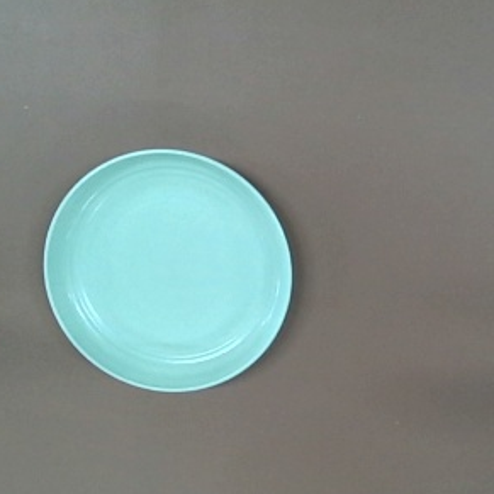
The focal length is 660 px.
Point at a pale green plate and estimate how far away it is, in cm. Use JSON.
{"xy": [168, 270], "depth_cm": 54.6}
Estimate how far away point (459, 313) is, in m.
0.56
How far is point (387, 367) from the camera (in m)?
0.57
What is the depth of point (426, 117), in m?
0.52
